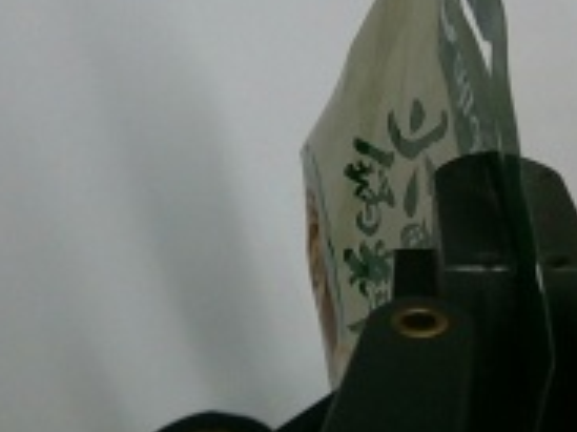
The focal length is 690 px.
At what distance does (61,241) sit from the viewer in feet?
1.11

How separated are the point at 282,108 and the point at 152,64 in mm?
67

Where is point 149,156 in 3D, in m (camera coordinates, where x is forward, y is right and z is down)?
(0.351, -0.065, -0.030)

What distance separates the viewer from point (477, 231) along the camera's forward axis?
8.4 cm

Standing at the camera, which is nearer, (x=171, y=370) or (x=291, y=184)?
(x=171, y=370)

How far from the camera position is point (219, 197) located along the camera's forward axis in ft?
1.15

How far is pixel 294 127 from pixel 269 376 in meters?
0.12

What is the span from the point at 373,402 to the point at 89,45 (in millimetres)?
332

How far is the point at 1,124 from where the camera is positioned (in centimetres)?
34.8

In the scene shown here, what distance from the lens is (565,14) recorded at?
15.46 inches

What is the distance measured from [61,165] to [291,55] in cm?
12.5

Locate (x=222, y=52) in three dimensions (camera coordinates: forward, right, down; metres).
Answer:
(0.367, -0.033, -0.086)

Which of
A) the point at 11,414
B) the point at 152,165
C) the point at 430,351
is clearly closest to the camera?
the point at 430,351

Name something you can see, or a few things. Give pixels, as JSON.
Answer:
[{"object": "pouch", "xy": [405, 168]}]

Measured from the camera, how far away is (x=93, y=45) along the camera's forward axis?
0.36 m

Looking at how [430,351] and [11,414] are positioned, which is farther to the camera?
[11,414]

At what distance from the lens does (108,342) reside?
33.2cm

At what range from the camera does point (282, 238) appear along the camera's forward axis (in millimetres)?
348
